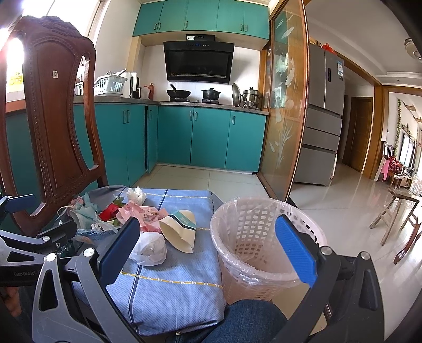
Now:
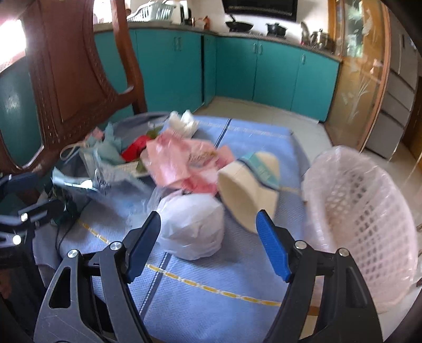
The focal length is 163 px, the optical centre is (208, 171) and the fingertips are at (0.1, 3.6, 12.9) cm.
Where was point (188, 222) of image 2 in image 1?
[148, 242]
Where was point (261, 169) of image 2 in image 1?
[182, 219]
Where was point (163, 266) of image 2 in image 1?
[138, 273]
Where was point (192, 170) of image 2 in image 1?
[146, 223]
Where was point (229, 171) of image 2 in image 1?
[164, 220]
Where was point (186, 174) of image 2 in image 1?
[143, 224]
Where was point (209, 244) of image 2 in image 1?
[160, 254]
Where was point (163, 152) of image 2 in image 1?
[129, 213]
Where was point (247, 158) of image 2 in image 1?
[174, 214]
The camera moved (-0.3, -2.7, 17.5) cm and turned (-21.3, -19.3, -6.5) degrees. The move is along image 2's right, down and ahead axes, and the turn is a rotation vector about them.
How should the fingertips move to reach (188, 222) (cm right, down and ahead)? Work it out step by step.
Same point in image 1: (148, 242)
Lens distortion: too large to triangulate
Depth by eye ≈ 12.3 cm
Right of the camera ≈ -1.6 cm
Down from the camera ≈ 4.0 cm
Offset = (right, down, depth) - fingertips = (-1.6, 4.0, 12.3) - (0.1, 3.6, 12.9) = (-1.7, 0.4, -0.6) cm
Is that point where the fingertips would close? yes
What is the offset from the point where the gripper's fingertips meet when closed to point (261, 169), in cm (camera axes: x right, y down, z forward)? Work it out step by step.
Same point in image 1: (182, 219)
Lens distortion: too large to triangulate
Depth by eye ≈ 18.3 cm
Right of the camera ≈ 6.1 cm
Down from the camera ≈ -0.2 cm
Offset = (right, down, depth) - fingertips = (6.1, -0.2, 18.3) - (0.1, 3.6, 12.9) = (6.0, -3.8, 5.4) cm
Is that point where the fingertips would close? no
